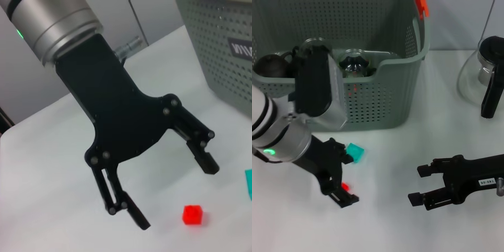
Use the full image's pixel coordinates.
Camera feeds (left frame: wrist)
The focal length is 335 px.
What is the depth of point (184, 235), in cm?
31.4
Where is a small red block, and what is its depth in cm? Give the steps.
Position in the image: (192, 213)
Edges: (192, 204), (192, 224)
Apparent size = 224 - 204 = 20 px
Physical size ≈ 1.9 cm
Distance = focal length * physical size / apparent size = 335 * 1.9 / 20 = 31.8 cm
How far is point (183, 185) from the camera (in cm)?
36.3
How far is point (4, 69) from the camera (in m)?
0.797
